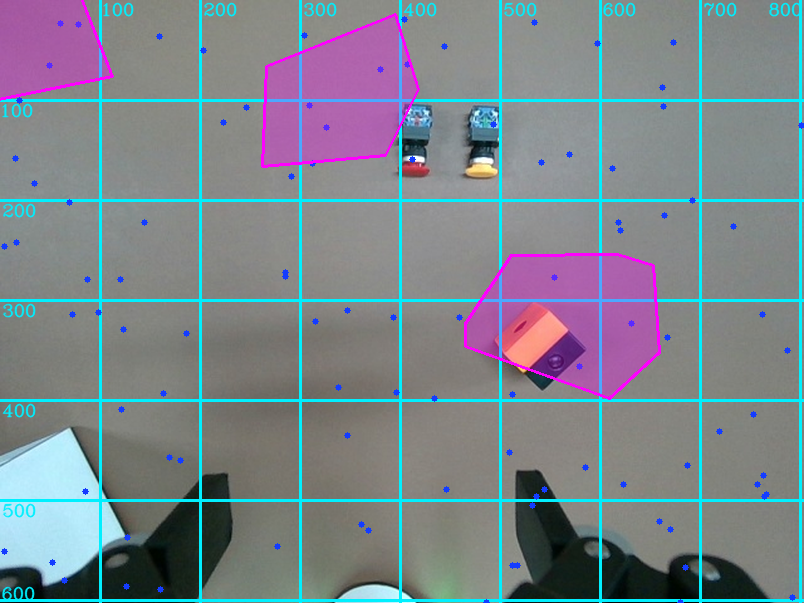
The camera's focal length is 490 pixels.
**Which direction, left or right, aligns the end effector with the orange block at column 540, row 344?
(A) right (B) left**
(A) right

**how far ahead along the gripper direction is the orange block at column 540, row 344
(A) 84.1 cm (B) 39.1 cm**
(B) 39.1 cm

